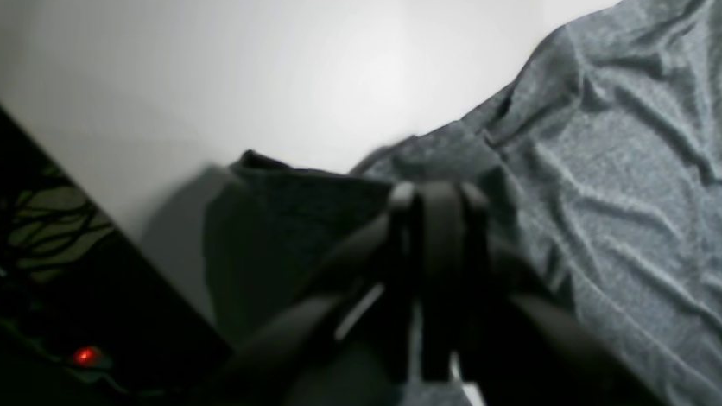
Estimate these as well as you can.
[INFO] shirt pixel: <643, 184>
